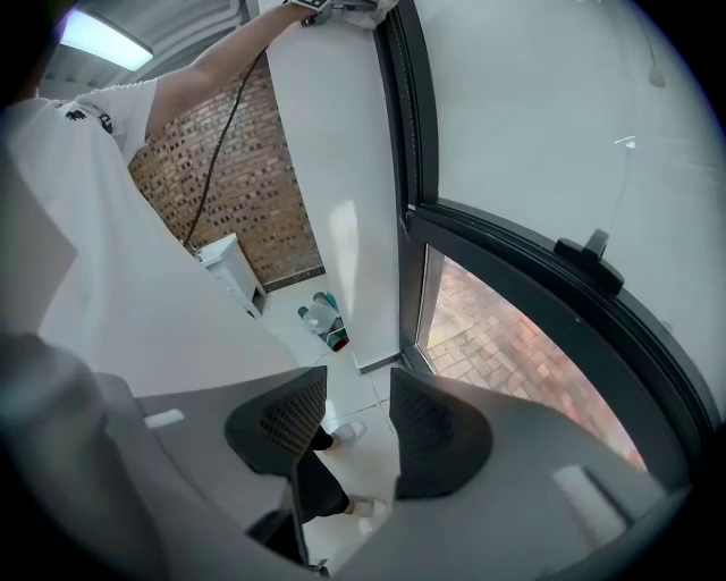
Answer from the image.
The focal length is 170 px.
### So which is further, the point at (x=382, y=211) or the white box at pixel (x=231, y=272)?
The white box at pixel (x=231, y=272).

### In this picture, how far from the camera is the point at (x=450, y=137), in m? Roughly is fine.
0.27 m.

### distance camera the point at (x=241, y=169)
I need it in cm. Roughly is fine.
102 cm.

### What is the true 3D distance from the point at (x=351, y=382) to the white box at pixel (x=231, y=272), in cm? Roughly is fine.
118 cm.

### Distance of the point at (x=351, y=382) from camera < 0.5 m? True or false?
False.

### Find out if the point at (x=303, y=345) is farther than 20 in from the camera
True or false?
True.

